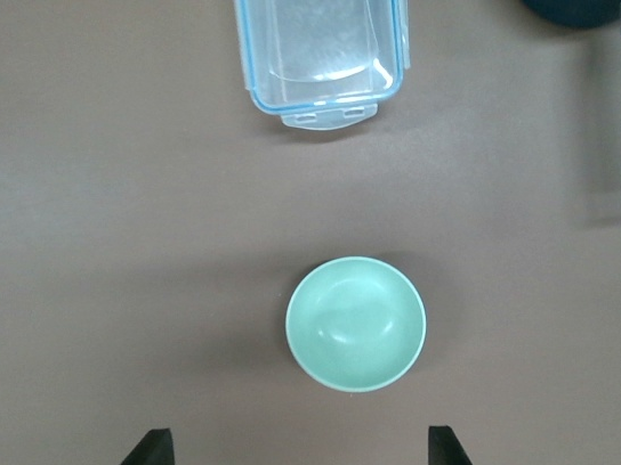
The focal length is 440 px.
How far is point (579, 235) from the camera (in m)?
0.45
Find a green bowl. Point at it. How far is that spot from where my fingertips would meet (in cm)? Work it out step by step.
Where the fingertips would meet: at (301, 435), depth: about 16.4 cm
Green bowl: at (356, 318), depth: about 47.0 cm
Forward = object depth - fingertip depth = 47.0 - 16.4 = 30.6 cm
Right of the fingertips: about 3.9 cm
Down from the fingertips: about -1.4 cm
Distance = sqrt(forward^2 + right^2 + down^2) = sqrt(30.6^2 + 3.9^2 + (-1.4)^2) = 30.9 cm
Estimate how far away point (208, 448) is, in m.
0.51
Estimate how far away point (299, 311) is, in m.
0.45
